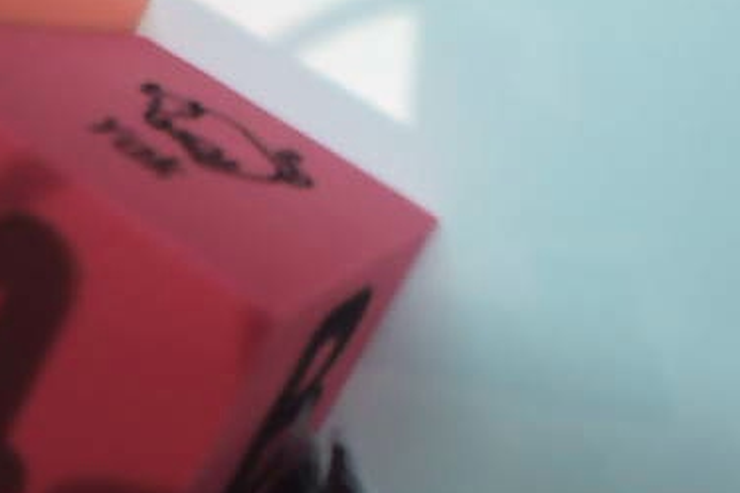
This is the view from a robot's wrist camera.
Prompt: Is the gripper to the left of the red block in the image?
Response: nope

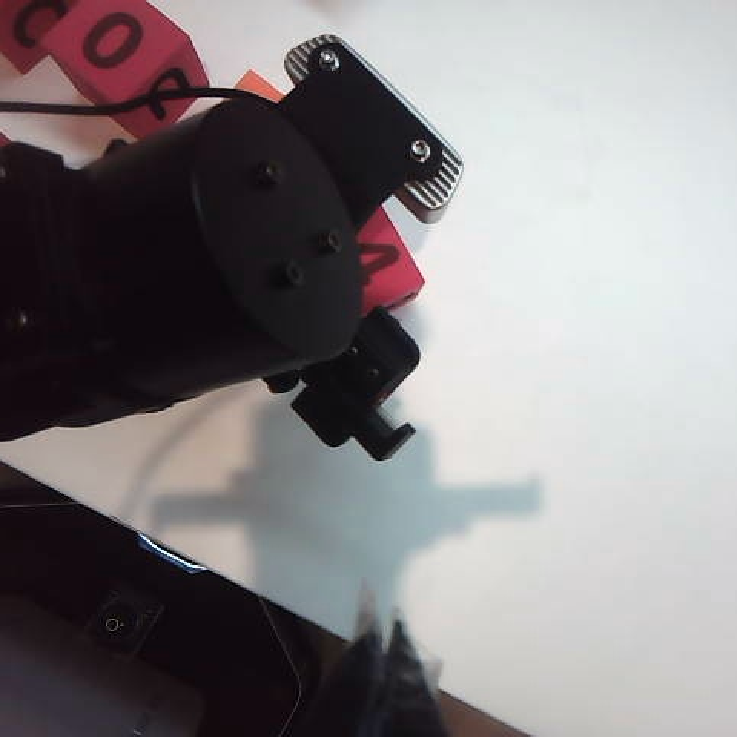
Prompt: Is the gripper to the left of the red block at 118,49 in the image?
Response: nope

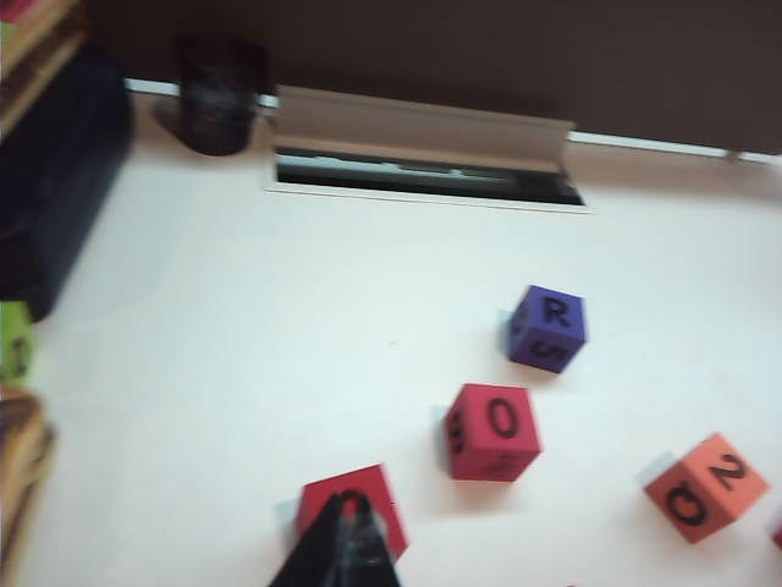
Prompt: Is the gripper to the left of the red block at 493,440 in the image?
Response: yep

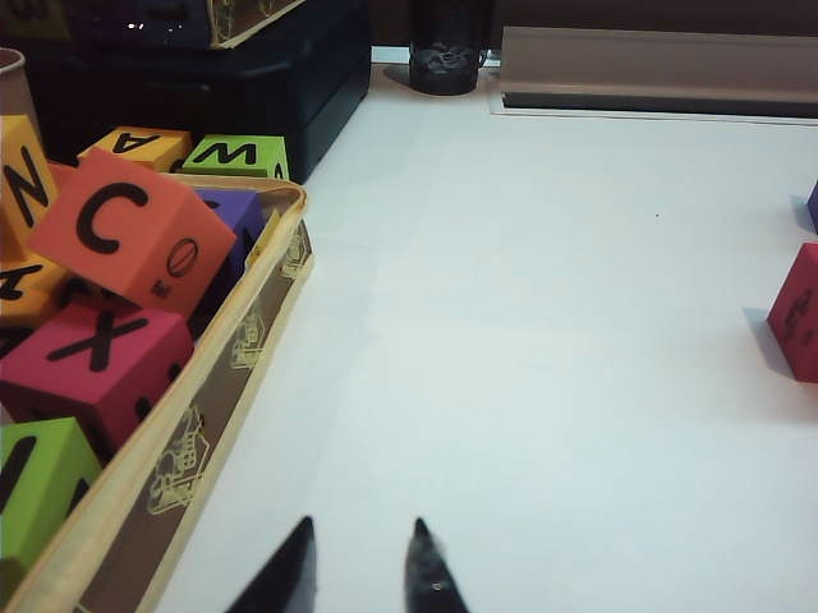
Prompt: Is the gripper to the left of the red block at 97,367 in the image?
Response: nope

